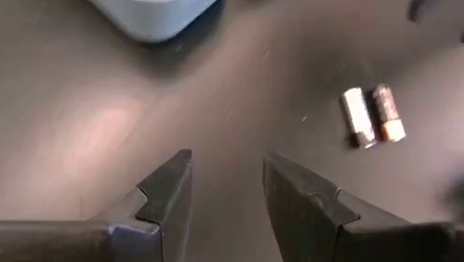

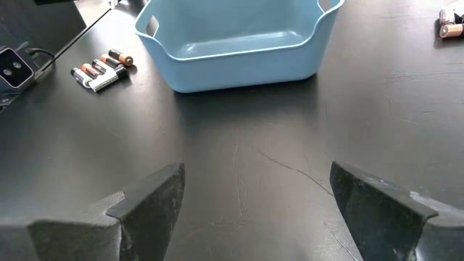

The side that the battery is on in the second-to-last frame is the right.
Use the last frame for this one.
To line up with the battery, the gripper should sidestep left.
